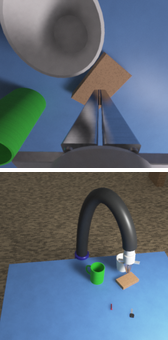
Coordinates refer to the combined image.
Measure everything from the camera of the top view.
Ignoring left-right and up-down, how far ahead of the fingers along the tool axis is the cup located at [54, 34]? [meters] Depth-wise, along the approach, the cup located at [54, 34] lies in front of the fingers by 0.052 meters.
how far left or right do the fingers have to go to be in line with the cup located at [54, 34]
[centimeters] The side-to-side move that centers the gripper on the cup located at [54, 34] is 7.5 centimeters left.
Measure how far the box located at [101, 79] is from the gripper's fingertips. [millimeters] The straight-line distance between the gripper tips and the box located at [101, 79] is 42 millimeters.
